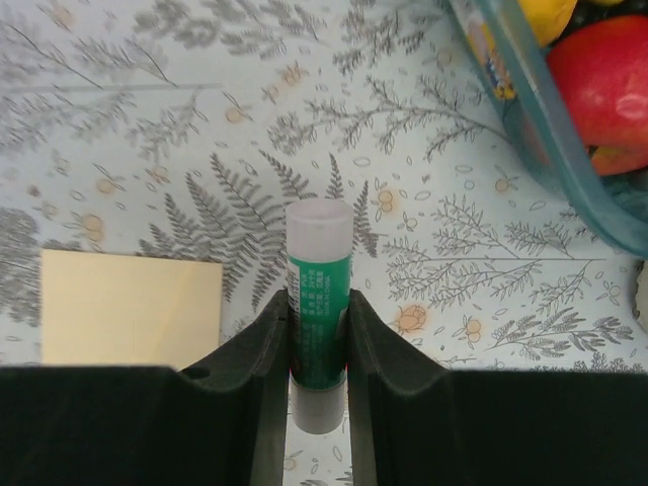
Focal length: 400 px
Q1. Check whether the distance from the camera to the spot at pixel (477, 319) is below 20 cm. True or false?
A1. False.

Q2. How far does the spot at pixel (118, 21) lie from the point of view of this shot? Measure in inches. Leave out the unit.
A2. 8.9

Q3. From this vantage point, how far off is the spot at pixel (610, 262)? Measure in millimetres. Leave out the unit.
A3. 276

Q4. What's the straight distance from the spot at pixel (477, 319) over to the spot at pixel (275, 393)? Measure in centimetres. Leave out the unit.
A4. 21.5

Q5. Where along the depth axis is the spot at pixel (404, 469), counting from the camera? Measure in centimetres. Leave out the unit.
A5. 6.0

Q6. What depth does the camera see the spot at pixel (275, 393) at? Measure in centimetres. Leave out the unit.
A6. 9.3

